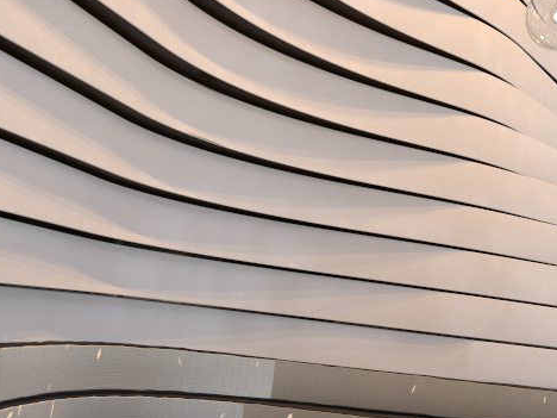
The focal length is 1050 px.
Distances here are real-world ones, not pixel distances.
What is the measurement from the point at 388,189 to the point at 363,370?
0.73m

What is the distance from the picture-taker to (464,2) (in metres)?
4.18

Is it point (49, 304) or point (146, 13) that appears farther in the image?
point (49, 304)

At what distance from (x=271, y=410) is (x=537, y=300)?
1291mm

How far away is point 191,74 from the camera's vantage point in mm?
3393

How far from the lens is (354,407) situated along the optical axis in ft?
13.7

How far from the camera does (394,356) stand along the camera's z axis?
424cm

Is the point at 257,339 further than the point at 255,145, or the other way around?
the point at 257,339

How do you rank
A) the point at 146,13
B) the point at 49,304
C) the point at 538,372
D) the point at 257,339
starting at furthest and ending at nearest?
1. the point at 538,372
2. the point at 257,339
3. the point at 49,304
4. the point at 146,13

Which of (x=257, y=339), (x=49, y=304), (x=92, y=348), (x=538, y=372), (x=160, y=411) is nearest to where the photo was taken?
(x=49, y=304)

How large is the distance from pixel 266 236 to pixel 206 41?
94cm

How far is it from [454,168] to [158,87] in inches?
59.7

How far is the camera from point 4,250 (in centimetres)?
275

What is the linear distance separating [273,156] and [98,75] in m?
1.09

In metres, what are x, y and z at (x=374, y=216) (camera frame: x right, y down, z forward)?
(0.37, 0.03, 4.13)

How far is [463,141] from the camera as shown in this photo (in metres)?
4.28

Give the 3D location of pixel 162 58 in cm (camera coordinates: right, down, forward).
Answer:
(-35, -45, 322)

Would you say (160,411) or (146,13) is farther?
(160,411)

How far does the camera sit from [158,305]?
3878mm

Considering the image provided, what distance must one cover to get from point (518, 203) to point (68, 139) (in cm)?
232

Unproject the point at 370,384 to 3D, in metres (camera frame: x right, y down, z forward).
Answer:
(0.37, 0.71, 4.19)

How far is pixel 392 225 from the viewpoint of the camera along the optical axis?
417 cm

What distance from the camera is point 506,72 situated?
4479 mm
